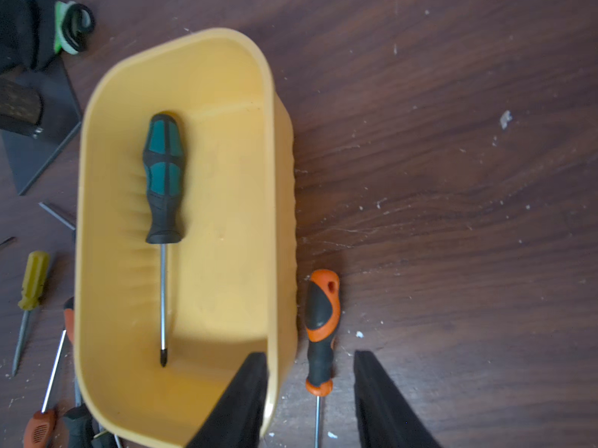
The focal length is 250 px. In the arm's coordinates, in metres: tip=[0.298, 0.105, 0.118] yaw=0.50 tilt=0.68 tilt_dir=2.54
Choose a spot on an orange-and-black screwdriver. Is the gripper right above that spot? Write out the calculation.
Orange-and-black screwdriver: at (321, 320)
Spot straight below the gripper: (347, 314)
Error right in the picture ≈ -0.013 m
Error up in the picture ≈ 0.000 m
Picture right, in the arm's axes = (cos(yaw), sin(yaw)) = (cos(0.50), sin(0.50)) = (0.878, 0.479)
Picture up, in the arm's axes = (-sin(yaw), cos(yaw)) = (-0.479, 0.878)
Move = error right × picture right + error up × picture up = -0.013 × (0.878, 0.479) + 0.000 × (-0.479, 0.878) = (-0.011, -0.006) m
Target = tip + move = (0.298, 0.105) + (-0.011, -0.006) = (0.287, 0.099) m
Distance to move = √((-0.011)² + (-0.006)²) = 0.013 m
Lined up (within 0.02 m)? 0.013 < 0.02, so yes
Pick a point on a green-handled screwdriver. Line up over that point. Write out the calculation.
Green-handled screwdriver: at (162, 179)
Spot straight below the gripper: (347, 314)
Error right in the picture ≈ -0.152 m
Error up in the picture ≈ 0.100 m
Picture right, in the arm's axes = (cos(yaw), sin(yaw)) = (cos(0.50), sin(0.50)) = (0.878, 0.479)
Picture up, in the arm's axes = (-sin(yaw), cos(yaw)) = (-0.479, 0.878)
Move = error right × picture right + error up × picture up = -0.152 × (0.878, 0.479) + 0.100 × (-0.479, 0.878) = (-0.181, 0.015) m
Target = tip + move = (0.298, 0.105) + (-0.181, 0.015) = (0.117, 0.120) m
Distance to move = √((-0.181)² + 0.015²) = 0.182 m
Lined up before the move (within 0.02 m)? 0.182 ≥ 0.02, so no
